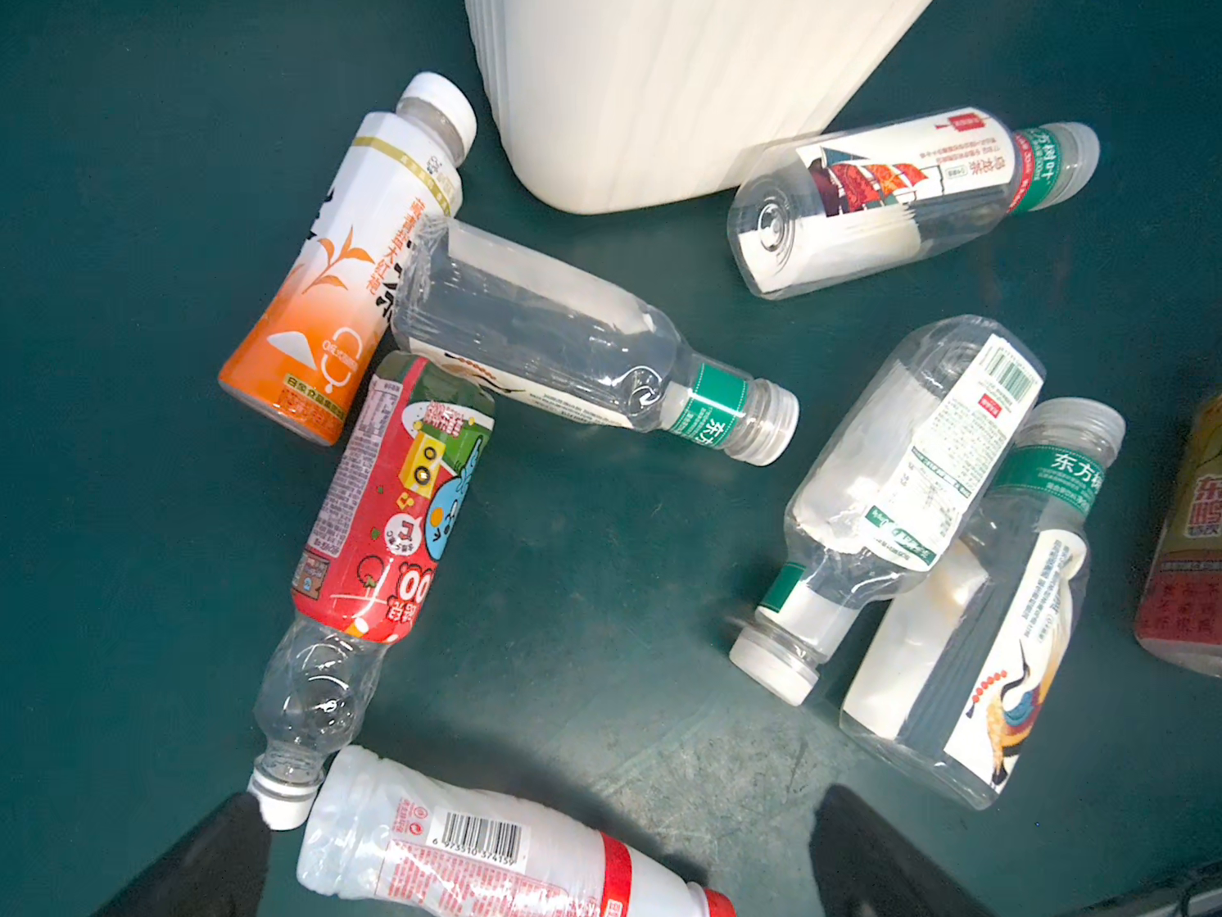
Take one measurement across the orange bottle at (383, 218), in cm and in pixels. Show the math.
True span ≈ 18.2 cm
Edges: (272, 418), (457, 89)
Apparent span = sqrt((457 - 272)^2 + (418 - 89)^2) = 377 px
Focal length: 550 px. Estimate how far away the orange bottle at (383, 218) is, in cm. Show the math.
Depth = focal length * true span / apparent span = 550 * 18.2 / 377 = 26.6 cm
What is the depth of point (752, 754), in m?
0.30
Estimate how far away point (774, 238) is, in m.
0.29
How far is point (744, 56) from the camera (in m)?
0.23
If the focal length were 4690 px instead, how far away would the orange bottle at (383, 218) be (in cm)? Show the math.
Depth = focal length * true span / apparent span = 4690 * 18.2 / 377 = 226.4 cm
